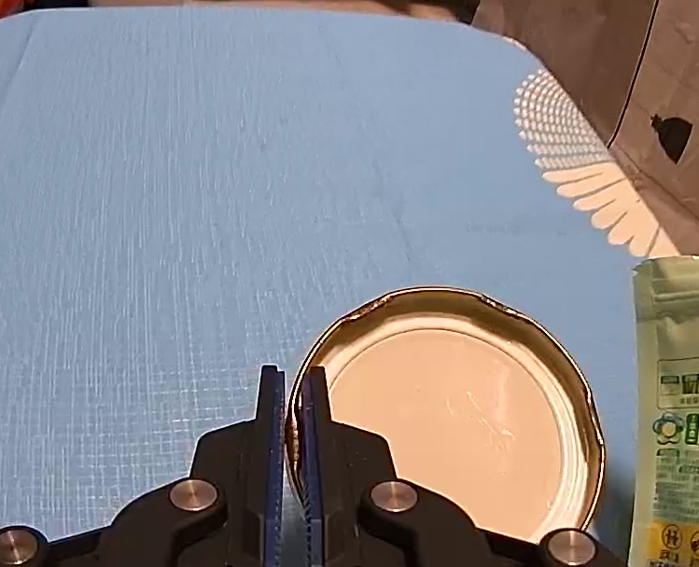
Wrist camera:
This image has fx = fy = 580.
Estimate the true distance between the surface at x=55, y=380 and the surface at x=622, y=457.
24cm
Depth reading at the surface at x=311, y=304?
25cm
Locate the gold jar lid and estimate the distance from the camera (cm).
x=468, y=425, 14cm
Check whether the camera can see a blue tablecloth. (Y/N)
Y
